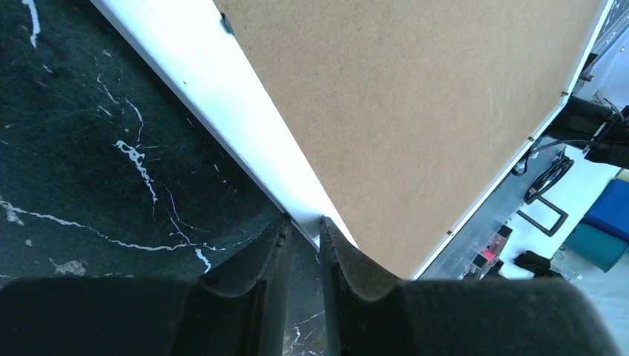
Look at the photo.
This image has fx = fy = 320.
What distance is the brown backing board at pixel [413, 85] from the camera at?
Answer: about 147 millimetres
With respect to the gripper, is the brown backing board at pixel [413, 85] located on the left or on the right?
Answer: right
